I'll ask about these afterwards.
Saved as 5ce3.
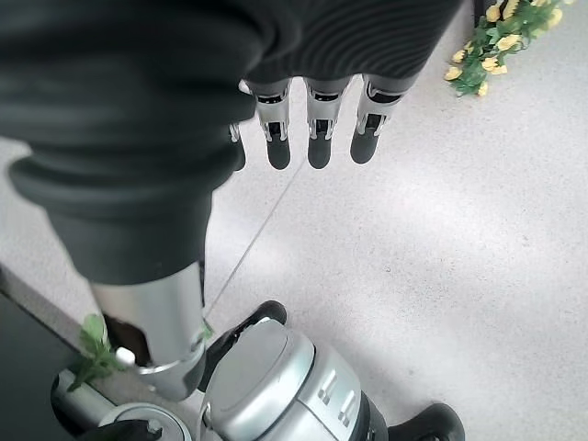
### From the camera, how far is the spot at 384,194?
0.505 metres.

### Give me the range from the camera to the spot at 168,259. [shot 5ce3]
0.064 metres.

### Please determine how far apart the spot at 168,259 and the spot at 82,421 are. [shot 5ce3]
0.503 metres.

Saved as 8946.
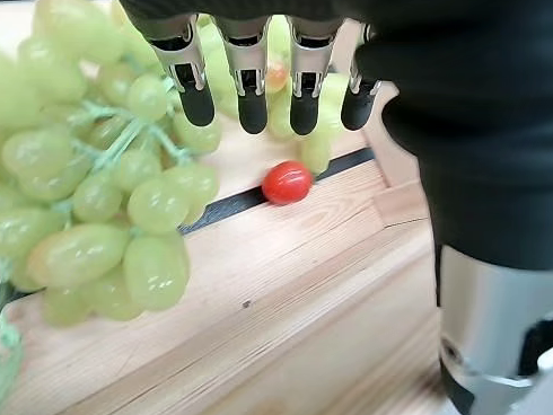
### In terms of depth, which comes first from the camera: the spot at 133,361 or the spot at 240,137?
The spot at 133,361.

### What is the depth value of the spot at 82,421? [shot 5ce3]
0.410 metres.

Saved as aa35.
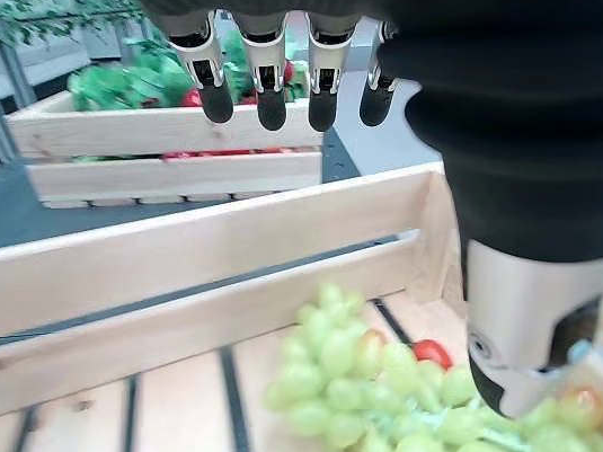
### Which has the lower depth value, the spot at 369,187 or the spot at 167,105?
The spot at 369,187.

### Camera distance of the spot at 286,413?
0.241 metres.

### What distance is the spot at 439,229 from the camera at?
0.302 metres.

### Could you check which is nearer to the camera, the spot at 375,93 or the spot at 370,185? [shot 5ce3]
The spot at 375,93.

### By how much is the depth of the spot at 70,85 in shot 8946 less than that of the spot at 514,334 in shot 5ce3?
0.318 metres.

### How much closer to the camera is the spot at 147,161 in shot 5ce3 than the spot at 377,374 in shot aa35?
0.173 metres.

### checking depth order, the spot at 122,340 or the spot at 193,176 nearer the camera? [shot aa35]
The spot at 122,340.

